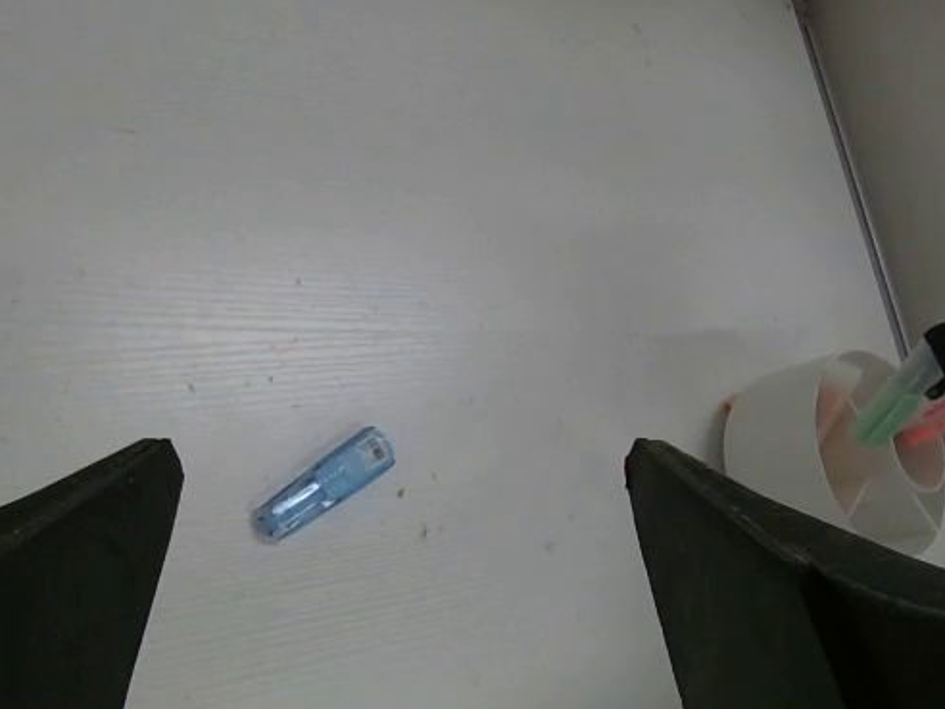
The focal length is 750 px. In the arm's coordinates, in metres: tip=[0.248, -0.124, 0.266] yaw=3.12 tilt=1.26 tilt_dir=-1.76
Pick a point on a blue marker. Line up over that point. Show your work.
Blue marker: at (352, 465)
Where the gripper would land: (171, 559)
Gap right in the picture ≈ 0.088 m
Gap up in the picture ≈ 0.052 m
Picture right, in the arm's axes = (cos(yaw), sin(yaw)) = (cos(3.12), sin(3.12)) = (-1.000, 0.022)
Picture up, in the arm's axes = (-sin(yaw), cos(yaw)) = (-0.022, -1.000)
Move = gap right * picture right + gap up * picture up = 0.088 * (-1.000, 0.022) + 0.052 * (-0.022, -1.000) = (-0.089, -0.050) m
Goal = tip + move = (0.248, -0.124) + (-0.089, -0.050) = (0.159, -0.174) m
Distance to move = sqrt((-0.089)^2 + (-0.050)^2) = 0.102 m
Already lined up (within 0.02 m)? 0.102 >= 0.02, so no
